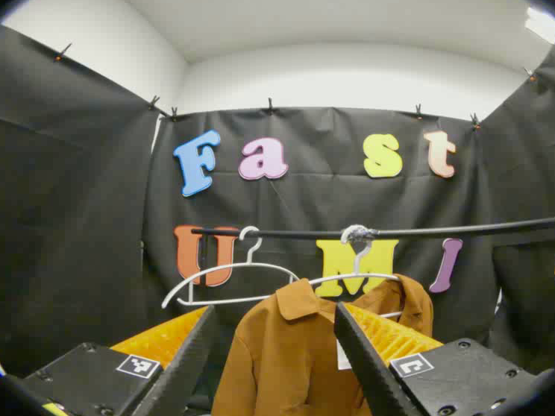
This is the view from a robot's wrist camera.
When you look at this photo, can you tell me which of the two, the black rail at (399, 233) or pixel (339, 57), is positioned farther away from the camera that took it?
pixel (339, 57)
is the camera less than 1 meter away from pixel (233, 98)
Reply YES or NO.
NO
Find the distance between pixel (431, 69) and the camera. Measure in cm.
145.5 centimeters
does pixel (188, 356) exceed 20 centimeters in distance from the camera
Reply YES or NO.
NO
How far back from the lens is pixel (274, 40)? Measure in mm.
1927 millimeters
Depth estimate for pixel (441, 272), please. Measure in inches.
30.6 inches
